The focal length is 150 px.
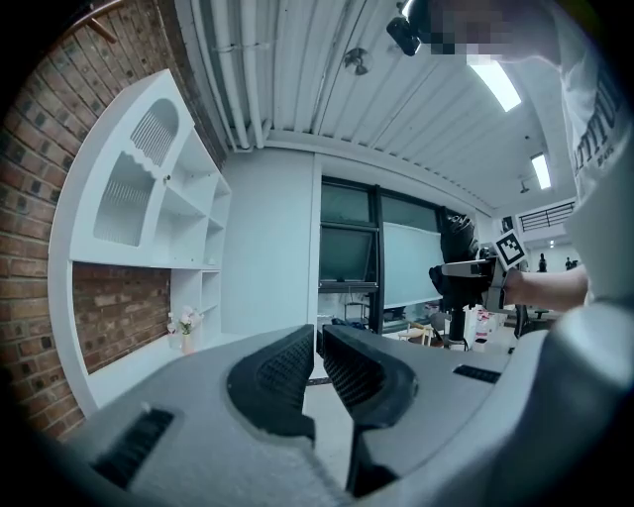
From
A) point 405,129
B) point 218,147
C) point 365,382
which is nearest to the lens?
point 365,382

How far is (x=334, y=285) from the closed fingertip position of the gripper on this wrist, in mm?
1745

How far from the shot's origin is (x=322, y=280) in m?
2.010

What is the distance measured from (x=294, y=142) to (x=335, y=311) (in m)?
2.654

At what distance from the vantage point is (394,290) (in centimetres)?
203.1

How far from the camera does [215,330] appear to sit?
0.934 metres

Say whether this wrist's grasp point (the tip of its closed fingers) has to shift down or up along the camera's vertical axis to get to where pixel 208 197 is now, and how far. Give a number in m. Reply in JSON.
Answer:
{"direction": "up", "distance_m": 0.405}

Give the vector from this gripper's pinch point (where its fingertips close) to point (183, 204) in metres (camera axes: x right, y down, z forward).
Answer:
(-0.671, -0.301, 0.469)

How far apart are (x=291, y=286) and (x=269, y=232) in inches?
22.53

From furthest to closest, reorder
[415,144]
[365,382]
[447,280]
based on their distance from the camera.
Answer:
[415,144], [447,280], [365,382]

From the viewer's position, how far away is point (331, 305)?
8.352ft

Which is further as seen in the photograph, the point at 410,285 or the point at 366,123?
the point at 410,285

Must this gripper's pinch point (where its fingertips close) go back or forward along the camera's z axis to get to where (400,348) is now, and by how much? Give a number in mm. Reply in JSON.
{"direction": "back", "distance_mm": 43}

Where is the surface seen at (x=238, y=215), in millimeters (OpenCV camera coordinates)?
(-779, -383, 1357)

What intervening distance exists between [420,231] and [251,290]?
273.7cm

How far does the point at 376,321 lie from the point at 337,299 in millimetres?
864

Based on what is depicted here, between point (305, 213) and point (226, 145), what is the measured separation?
48.60 inches

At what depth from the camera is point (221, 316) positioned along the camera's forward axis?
1211 millimetres

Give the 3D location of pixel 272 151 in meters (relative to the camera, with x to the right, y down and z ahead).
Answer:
(-0.521, -1.226, 1.530)

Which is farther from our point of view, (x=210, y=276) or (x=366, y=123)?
(x=366, y=123)

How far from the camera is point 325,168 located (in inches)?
71.43

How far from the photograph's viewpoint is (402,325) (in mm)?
2104

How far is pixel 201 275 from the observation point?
744 mm

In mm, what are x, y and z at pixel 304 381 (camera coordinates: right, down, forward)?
(-9, 94, 89)

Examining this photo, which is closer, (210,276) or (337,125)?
(210,276)

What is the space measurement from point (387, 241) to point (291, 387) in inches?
90.46

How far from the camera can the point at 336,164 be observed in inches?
68.30
